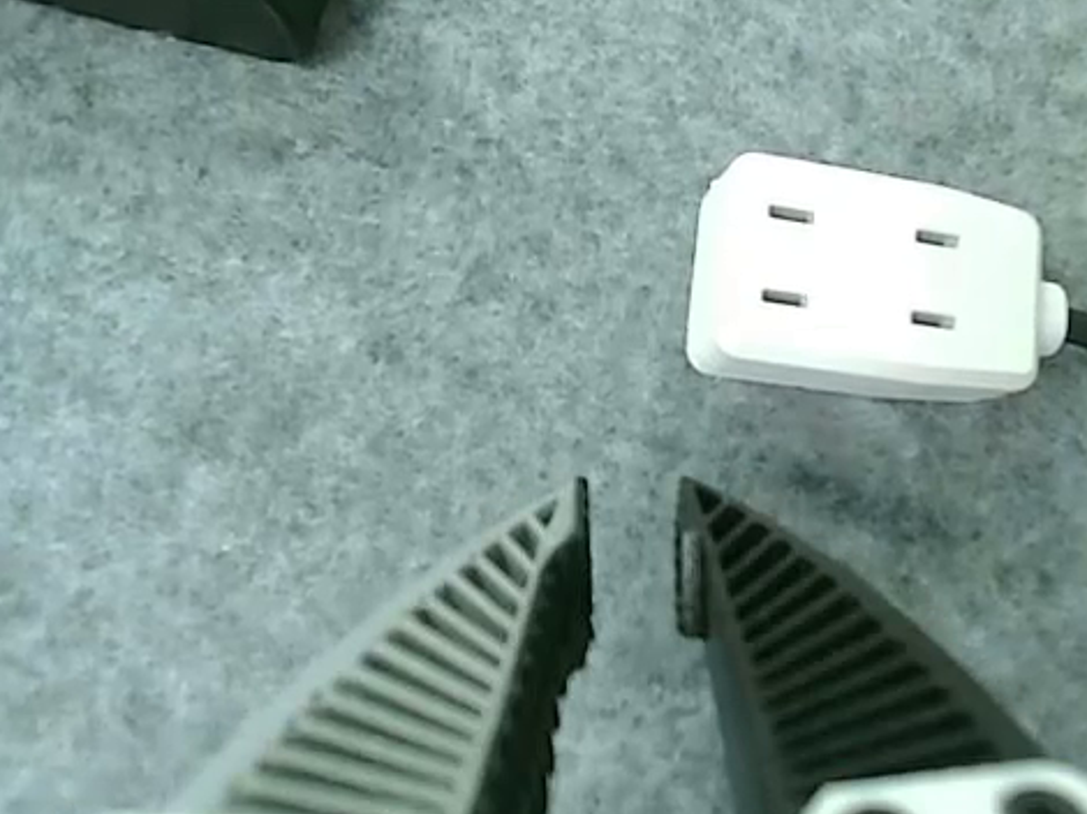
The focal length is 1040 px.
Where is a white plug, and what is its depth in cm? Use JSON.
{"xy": [845, 280], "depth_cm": 14.5}
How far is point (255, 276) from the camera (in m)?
0.164
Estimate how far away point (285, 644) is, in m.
0.151
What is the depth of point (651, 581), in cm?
15.6
